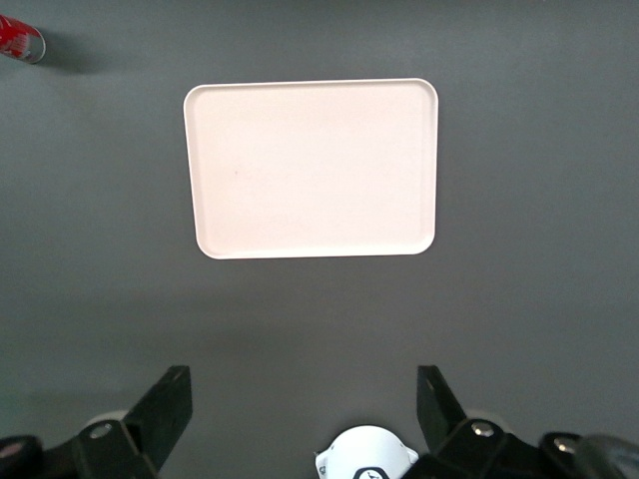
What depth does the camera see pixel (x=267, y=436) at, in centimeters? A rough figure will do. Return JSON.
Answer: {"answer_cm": 69}
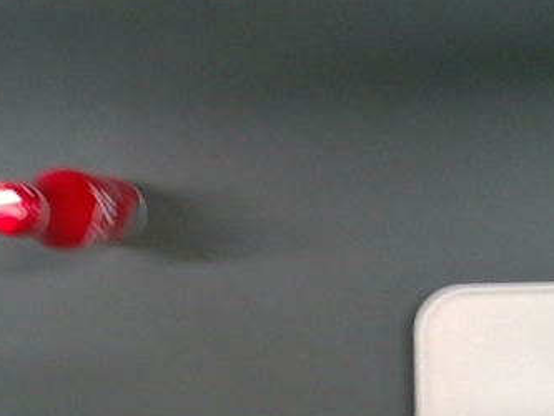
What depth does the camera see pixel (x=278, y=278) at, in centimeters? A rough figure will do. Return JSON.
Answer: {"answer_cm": 49}
